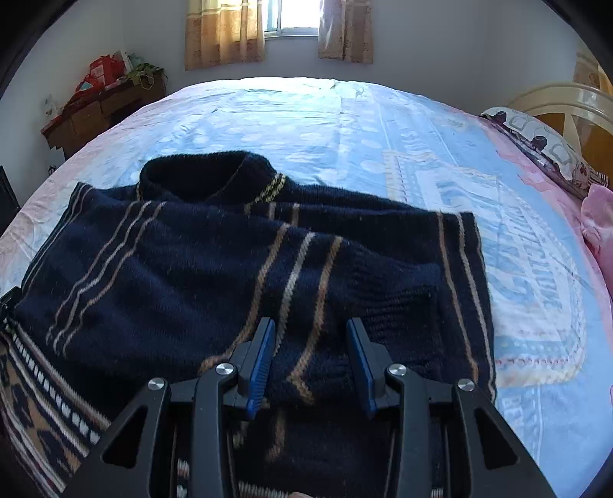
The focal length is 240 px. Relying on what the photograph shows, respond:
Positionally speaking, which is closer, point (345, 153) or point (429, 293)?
point (429, 293)

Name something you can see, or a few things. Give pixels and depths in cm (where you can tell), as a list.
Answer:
- dark navy knitted sweater (230, 276): 13.1 cm
- pillow (544, 142)
- cuff (399, 291): 12.2 cm
- pink cloth (598, 222)

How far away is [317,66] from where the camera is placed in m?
1.34

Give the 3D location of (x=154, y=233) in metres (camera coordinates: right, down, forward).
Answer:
(-0.113, -0.022, 0.147)

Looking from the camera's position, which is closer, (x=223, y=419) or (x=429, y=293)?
(x=223, y=419)

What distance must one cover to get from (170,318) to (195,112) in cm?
53.9

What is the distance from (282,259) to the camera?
0.14 meters

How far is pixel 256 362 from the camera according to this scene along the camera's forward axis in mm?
81

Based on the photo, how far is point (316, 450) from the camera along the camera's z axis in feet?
0.26

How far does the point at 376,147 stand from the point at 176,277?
0.956ft

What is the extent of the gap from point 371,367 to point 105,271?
0.18m

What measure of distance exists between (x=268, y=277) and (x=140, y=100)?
229.9 centimetres

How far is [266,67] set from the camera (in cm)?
137.4

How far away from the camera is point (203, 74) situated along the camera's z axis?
1405 mm

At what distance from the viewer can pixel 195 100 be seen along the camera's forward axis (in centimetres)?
51.8

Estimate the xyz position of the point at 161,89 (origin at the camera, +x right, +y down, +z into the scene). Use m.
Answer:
(-1.380, -1.643, 1.425)

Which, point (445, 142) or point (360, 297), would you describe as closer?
point (360, 297)

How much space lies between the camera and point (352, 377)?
0.319 feet
